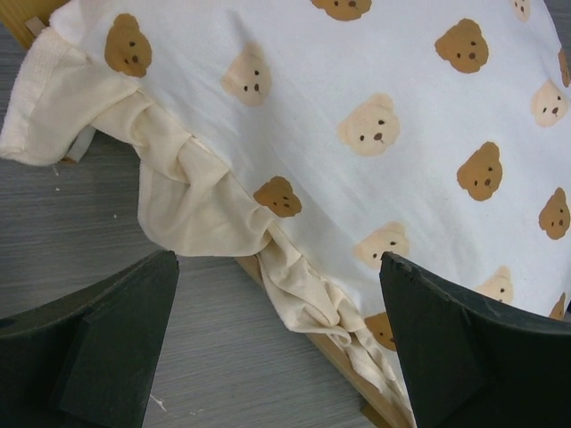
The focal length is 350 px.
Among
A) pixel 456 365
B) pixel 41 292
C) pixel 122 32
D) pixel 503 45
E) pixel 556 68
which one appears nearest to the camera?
pixel 456 365

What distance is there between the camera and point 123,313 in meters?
0.098

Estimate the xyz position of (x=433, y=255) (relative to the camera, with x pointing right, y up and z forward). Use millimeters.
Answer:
(97, -26, 230)

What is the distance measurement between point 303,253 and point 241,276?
0.442ft

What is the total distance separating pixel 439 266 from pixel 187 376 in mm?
267

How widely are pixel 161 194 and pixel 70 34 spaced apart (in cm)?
11.0

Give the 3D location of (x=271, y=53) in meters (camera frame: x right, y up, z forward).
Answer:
(-0.008, 0.093, 0.201)

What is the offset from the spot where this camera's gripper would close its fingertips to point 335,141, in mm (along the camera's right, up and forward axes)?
(33, 63, 62)

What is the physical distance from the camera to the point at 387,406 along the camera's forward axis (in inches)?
12.12

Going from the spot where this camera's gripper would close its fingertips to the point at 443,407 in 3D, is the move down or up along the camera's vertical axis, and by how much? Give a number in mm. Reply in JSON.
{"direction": "down", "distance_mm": 32}

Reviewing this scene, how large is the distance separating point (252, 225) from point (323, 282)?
2.77 inches

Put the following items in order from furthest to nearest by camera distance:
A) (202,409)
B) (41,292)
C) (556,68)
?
(202,409), (41,292), (556,68)

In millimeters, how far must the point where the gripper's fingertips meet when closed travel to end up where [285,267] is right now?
112

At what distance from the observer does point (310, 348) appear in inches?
15.39

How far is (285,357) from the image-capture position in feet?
1.252

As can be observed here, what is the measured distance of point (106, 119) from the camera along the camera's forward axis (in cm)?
22.7

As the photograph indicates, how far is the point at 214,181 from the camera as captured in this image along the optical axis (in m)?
0.241

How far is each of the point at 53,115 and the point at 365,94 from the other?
0.201 m

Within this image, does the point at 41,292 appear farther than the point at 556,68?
Yes

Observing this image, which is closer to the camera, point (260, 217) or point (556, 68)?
point (260, 217)

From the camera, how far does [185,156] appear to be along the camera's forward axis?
23.2 centimetres

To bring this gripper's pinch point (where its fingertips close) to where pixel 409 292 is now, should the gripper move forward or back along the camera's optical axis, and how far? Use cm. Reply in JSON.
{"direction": "back", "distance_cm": 3.4}

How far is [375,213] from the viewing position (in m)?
0.224

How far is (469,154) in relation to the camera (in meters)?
0.222

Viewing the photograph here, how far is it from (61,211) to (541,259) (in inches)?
15.85

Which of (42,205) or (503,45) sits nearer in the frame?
(503,45)

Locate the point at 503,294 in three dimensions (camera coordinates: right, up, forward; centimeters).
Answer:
(14.9, -5.4, 23.8)
